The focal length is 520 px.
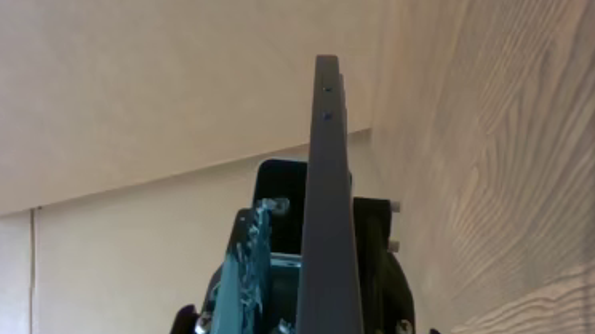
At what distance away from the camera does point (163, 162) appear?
897 millimetres

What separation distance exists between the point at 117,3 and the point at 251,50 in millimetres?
174

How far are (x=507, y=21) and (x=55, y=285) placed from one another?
914mm

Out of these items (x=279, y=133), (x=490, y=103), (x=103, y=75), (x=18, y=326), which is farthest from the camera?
(x=18, y=326)

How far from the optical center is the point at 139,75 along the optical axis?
66.6cm

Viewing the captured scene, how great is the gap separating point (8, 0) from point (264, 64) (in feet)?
0.97

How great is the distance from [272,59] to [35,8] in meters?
0.28

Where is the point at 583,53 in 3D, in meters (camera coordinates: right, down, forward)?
(0.154, -0.061, 0.267)

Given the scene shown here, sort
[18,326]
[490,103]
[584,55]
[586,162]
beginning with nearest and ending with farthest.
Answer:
1. [584,55]
2. [586,162]
3. [490,103]
4. [18,326]

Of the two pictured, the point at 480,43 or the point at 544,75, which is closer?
the point at 544,75

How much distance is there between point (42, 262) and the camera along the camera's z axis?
3.248 feet

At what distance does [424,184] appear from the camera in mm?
664

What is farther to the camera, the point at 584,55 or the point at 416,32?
the point at 416,32

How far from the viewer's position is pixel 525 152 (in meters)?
0.36

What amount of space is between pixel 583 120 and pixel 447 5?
194mm

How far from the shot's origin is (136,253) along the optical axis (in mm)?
978

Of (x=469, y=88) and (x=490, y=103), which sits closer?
(x=490, y=103)

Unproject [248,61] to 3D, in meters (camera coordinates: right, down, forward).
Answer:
(-0.062, -0.138, 0.686)

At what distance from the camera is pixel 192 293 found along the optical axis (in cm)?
95.2

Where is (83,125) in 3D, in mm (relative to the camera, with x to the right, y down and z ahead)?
(-291, -57, 739)

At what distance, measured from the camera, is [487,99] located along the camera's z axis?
1.324 feet

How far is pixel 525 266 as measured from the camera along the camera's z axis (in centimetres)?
41.6

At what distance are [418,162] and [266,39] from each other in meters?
0.25
